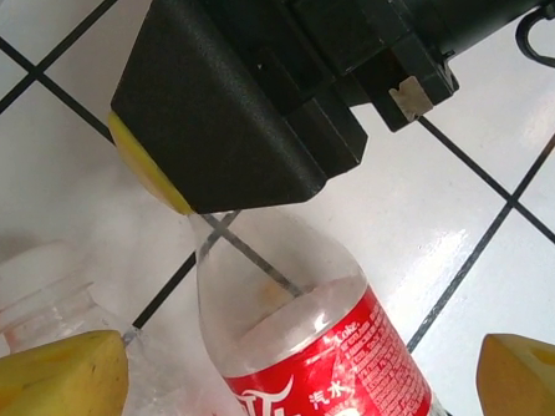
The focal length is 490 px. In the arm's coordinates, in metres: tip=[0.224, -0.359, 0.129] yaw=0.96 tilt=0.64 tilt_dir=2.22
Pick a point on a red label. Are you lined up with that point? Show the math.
Red label: pixel (342, 405)
Going straight down, the gripper lands at: (245, 304)
Gap right in the image ≈ 0.026 m
Gap up in the image ≈ -0.027 m
Image right, in the arm's axes = (cos(yaw), sin(yaw)) = (cos(0.96), sin(0.96)) = (0.574, 0.819)
Image up, in the arm's axes = (-sin(yaw), cos(yaw)) = (-0.819, 0.574)
Move = gap right × image right + gap up × image up = 0.026 × (0.574, 0.819) + (-0.027) × (-0.819, 0.574) = (0.037, 0.006) m
New position = tip + move = (0.224, -0.359) + (0.037, 0.006) = (0.261, -0.353) m
Distance to move = √(0.037² + 0.006²) = 0.037 m
Lined up (within 0.02 m)? 0.037 ≥ 0.02, so no
